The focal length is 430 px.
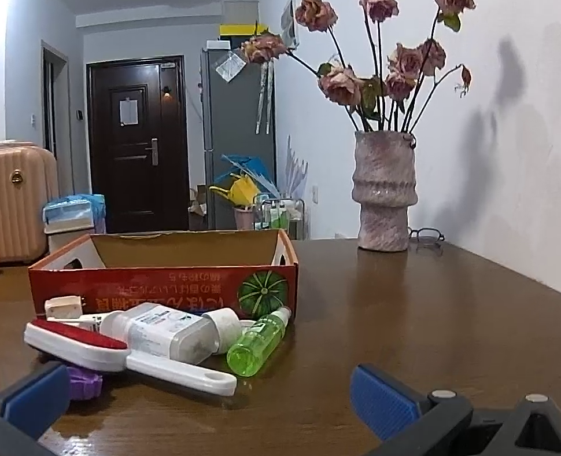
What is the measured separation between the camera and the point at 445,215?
38.63 inches

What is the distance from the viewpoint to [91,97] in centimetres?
461.8

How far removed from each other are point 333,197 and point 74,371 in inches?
66.40

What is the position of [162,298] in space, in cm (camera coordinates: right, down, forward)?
(-13.5, 8.1, 47.5)

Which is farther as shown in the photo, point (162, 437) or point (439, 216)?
point (439, 216)

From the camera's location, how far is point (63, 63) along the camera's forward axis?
12.554 ft

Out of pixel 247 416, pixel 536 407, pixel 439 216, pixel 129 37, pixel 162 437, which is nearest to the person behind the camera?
pixel 536 407

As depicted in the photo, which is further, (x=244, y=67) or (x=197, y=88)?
(x=197, y=88)

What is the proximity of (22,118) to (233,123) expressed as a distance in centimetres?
167.6

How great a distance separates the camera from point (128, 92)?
470.4 cm

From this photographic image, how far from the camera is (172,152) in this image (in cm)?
491.3

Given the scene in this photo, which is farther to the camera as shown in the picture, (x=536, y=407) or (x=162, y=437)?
(x=162, y=437)

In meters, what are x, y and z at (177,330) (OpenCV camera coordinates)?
(-0.092, 0.092, 0.372)

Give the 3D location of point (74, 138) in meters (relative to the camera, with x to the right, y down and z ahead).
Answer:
(-2.225, -1.033, 4.278)

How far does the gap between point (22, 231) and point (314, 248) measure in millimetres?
582

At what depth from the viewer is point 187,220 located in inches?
198.85

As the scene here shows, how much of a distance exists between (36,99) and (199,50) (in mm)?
2192

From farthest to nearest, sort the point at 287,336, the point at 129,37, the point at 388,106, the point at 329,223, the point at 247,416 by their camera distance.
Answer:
1. the point at 129,37
2. the point at 329,223
3. the point at 388,106
4. the point at 287,336
5. the point at 247,416

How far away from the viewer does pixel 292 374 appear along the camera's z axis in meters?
0.376

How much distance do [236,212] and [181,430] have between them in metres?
2.921

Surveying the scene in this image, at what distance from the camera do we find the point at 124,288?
0.469 m

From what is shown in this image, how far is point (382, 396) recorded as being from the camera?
0.111 meters

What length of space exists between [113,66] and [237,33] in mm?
2114
